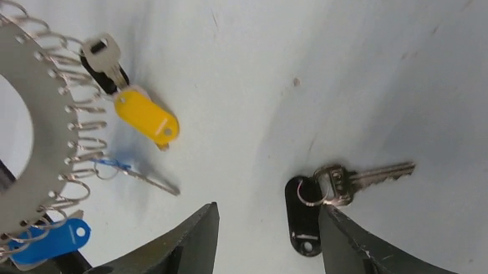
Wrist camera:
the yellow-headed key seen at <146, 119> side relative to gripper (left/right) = left
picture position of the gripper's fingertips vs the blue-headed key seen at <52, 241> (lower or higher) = higher
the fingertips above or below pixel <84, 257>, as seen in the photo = above
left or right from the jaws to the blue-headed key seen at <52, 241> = left
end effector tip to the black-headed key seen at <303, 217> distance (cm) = 4.4
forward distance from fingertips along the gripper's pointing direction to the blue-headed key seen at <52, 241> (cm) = 2.2
